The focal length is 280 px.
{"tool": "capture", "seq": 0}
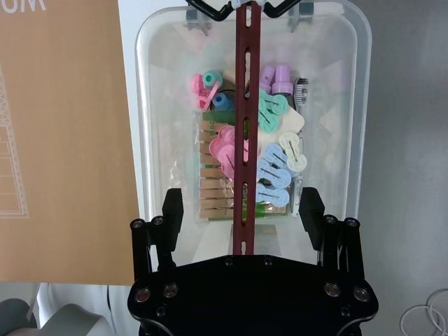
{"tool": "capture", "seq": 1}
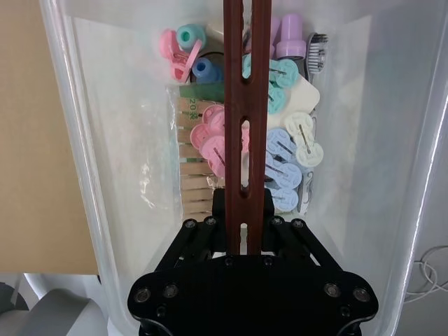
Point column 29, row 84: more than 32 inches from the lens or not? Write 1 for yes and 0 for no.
0
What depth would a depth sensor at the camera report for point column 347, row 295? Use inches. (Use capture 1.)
4.2 inches
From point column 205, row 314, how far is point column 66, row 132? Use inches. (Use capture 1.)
13.8 inches
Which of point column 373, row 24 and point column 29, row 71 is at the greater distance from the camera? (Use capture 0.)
point column 29, row 71
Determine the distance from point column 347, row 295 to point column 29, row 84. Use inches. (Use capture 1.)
16.1 inches
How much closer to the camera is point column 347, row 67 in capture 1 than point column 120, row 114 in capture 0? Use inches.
7.0 inches
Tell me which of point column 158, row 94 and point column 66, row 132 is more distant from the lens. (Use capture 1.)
point column 66, row 132
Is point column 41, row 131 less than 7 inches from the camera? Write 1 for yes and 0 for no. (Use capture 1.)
0
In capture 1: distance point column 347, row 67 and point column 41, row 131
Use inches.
15.1 inches
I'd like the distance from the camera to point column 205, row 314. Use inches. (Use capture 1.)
4.0 inches
